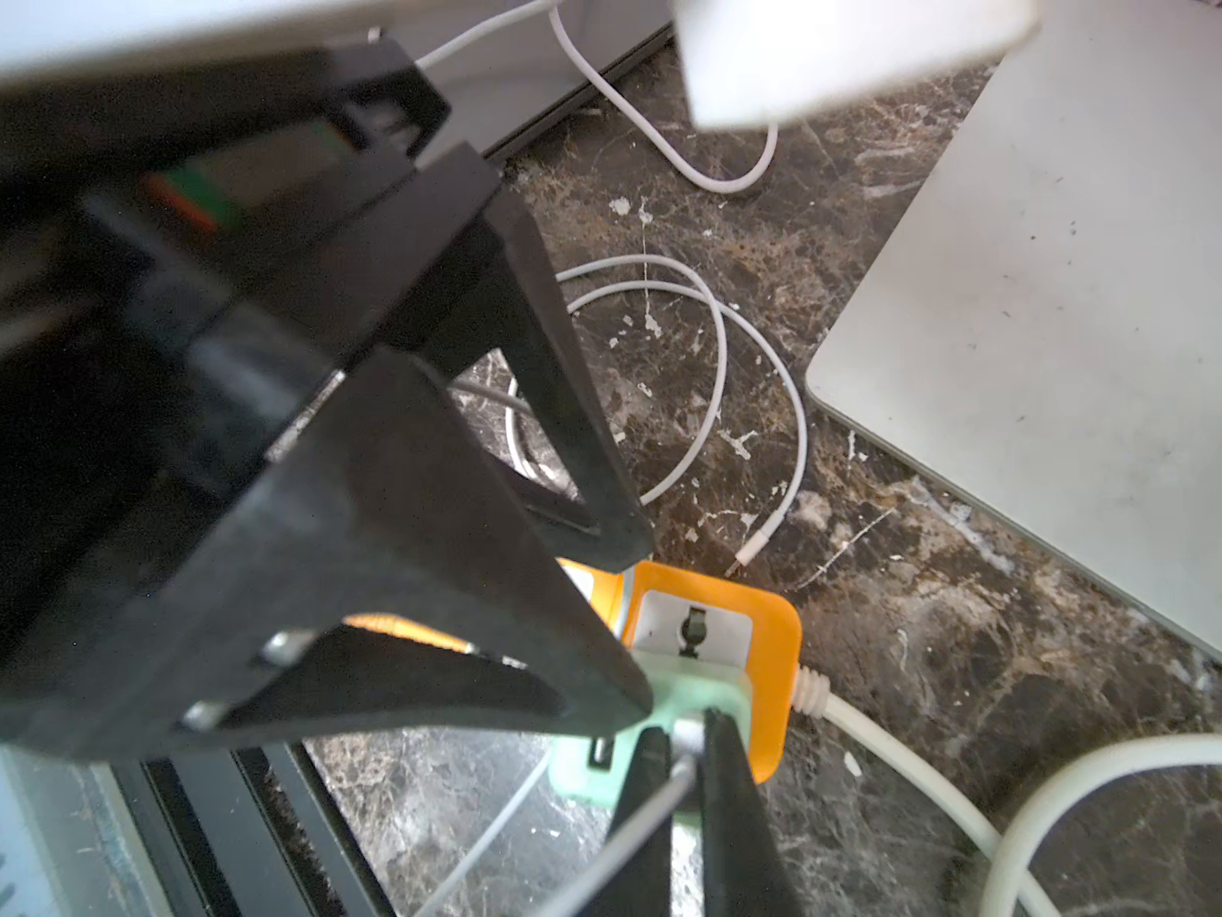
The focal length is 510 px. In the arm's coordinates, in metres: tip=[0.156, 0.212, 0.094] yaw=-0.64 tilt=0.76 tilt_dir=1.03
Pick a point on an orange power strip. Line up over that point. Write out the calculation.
Orange power strip: at (777, 675)
Where the gripper would land: (710, 690)
Error right in the picture ≈ 0.020 m
Error up in the picture ≈ 0.008 m
Picture right, in the arm's axes = (cos(yaw), sin(yaw)) = (cos(-0.64), sin(-0.64)) = (0.802, -0.597)
Picture up, in the arm's axes = (-sin(yaw), cos(yaw)) = (0.597, 0.802)
Move = error right * picture right + error up * picture up = 0.020 * (0.802, -0.597) + 0.008 * (0.597, 0.802) = (0.021, -0.006) m
New position = tip + move = (0.156, 0.212) + (0.021, -0.006) = (0.177, 0.206) m
Length of the move = sqrt(0.021^2 + (-0.006)^2) = 0.022 m
Lined up to begin with (within 0.02 m)? 0.022 >= 0.02, so no
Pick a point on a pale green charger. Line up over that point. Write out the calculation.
Pale green charger: at (579, 764)
Where the gripper would land: (710, 690)
Error right in the picture ≈ -0.024 m
Error up in the picture ≈ -0.005 m
Picture right, in the arm's axes = (cos(yaw), sin(yaw)) = (cos(-0.64), sin(-0.64)) = (0.802, -0.597)
Picture up, in the arm's axes = (-sin(yaw), cos(yaw)) = (0.597, 0.802)
Move = error right * picture right + error up * picture up = -0.024 * (0.802, -0.597) + (-0.005) * (0.597, 0.802) = (-0.022, 0.010) m
New position = tip + move = (0.156, 0.212) + (-0.022, 0.010) = (0.134, 0.222) m
Length of the move = sqrt((-0.022)^2 + 0.010^2) = 0.024 m
Lined up to begin with (within 0.02 m)? 0.024 >= 0.02, so no
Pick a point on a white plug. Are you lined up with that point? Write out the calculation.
White plug: at (688, 733)
Where the gripper would land: (710, 690)
Error right in the picture ≈ 0.000 m
Error up in the picture ≈ 0.002 m
Picture right, in the arm's axes = (cos(yaw), sin(yaw)) = (cos(-0.64), sin(-0.64)) = (0.802, -0.597)
Picture up, in the arm's axes = (-sin(yaw), cos(yaw)) = (0.597, 0.802)
Move = error right * picture right + error up * picture up = 0.000 * (0.802, -0.597) + 0.002 * (0.597, 0.802) = (0.001, 0.002) m
New position = tip + move = (0.156, 0.212) + (0.001, 0.002) = (0.157, 0.214) m
Length of the move = sqrt(0.001^2 + 0.002^2) = 0.002 m
Lined up (within 0.02 m)? 0.002 < 0.02, so yes
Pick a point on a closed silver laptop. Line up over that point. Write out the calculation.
Closed silver laptop: at (1146, 316)
Where the gripper would land: (710, 690)
Error right in the picture ≈ 0.150 m
Error up in the picture ≈ 0.114 m
Picture right, in the arm's axes = (cos(yaw), sin(yaw)) = (cos(-0.64), sin(-0.64)) = (0.802, -0.597)
Picture up, in the arm's axes = (-sin(yaw), cos(yaw)) = (0.597, 0.802)
Move = error right * picture right + error up * picture up = 0.150 * (0.802, -0.597) + 0.114 * (0.597, 0.802) = (0.188, 0.002) m
New position = tip + move = (0.156, 0.212) + (0.188, 0.002) = (0.344, 0.214) m
Length of the move = sqrt(0.188^2 + 0.002^2) = 0.188 m
Lined up to begin with (within 0.02 m)? 0.188 >= 0.02, so no
